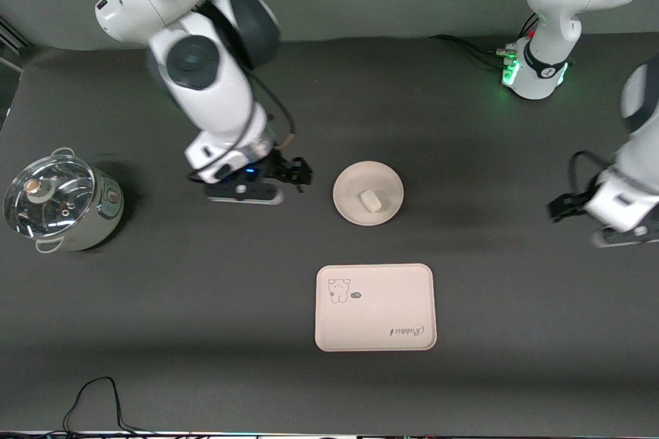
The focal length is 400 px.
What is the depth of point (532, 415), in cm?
92.6
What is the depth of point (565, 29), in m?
0.98
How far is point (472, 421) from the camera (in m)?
0.93
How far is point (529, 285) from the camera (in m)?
1.03
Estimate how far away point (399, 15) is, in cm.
125.8
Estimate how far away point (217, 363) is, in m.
0.99
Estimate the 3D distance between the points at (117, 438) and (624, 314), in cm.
127.3
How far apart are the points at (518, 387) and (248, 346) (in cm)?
67.0
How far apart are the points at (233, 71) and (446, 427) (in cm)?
87.5
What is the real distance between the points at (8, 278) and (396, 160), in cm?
114.0
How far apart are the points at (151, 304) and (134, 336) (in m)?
0.09
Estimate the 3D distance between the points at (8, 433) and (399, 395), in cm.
96.5
